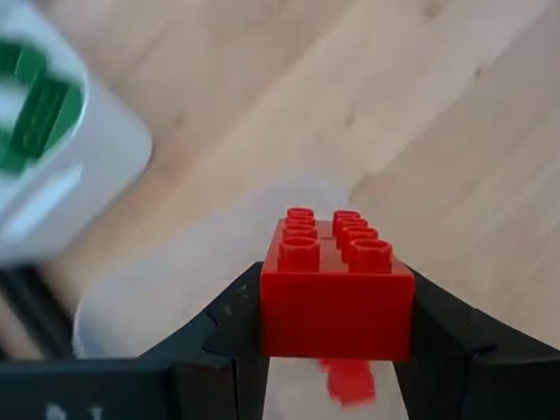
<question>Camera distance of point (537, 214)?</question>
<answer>Roughly 22.8 centimeters.</answer>
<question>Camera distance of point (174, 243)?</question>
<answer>Roughly 26.2 centimeters.</answer>
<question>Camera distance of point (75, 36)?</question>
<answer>Roughly 29.7 centimeters.</answer>
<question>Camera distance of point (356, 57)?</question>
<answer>Roughly 25.9 centimeters.</answer>
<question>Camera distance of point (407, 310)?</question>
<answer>Roughly 7.8 centimeters.</answer>
